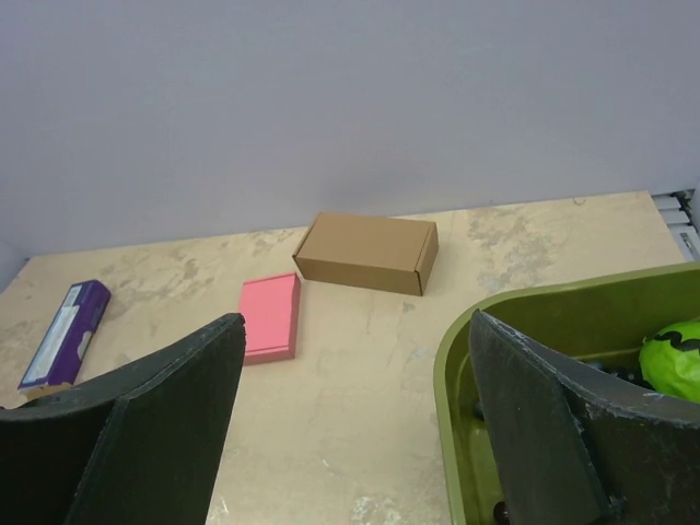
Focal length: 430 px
How much is the width of the box near 387,254?
A) 270 millimetres
B) 165 millimetres
C) 61 millimetres
D) 100 millimetres
D
From end to end, how long is the box near 387,254?
A) 95 millimetres
B) 187 millimetres
C) 48 millimetres
D) 370 millimetres
B
Ranking the olive green plastic bin near 598,317 and the small purple packet near 57,361 by distance from the camera, which comes out farther?
A) the small purple packet
B) the olive green plastic bin
A
What's the distance between the small purple packet near 57,361 and the box near 387,254?
A) 2323 millimetres
B) 1057 millimetres
C) 481 millimetres
C
